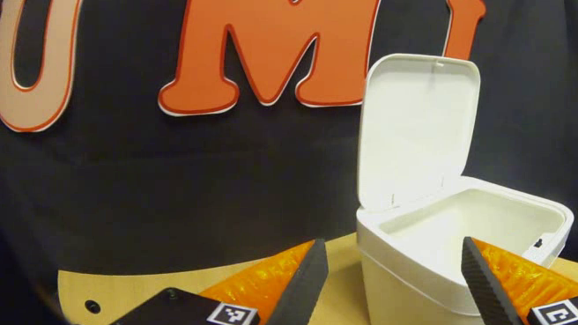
**How far is the surface at (451, 244) from where the picture was taken, in millimeters?**
396

**Compute the depth difference, the surface at (171, 163) minus the surface at (505, 317). I need it in millimeters.**
363

**Which is further into the scene, the surface at (290, 40) or the surface at (561, 303)?**
surface at (290, 40)

**Measure the surface at (171, 163) to the surface at (329, 192), straight line. I need it in millimeters.**
306

**Find the distance between the surface at (329, 192) and the camera. I need it in millimeters.**
559

**What's the depth of the surface at (430, 304) in this frame, in millimeters?**
220

**Give me the direct distance from the surface at (561, 303) to the surface at (451, 244). I need it in millimeters.**
404

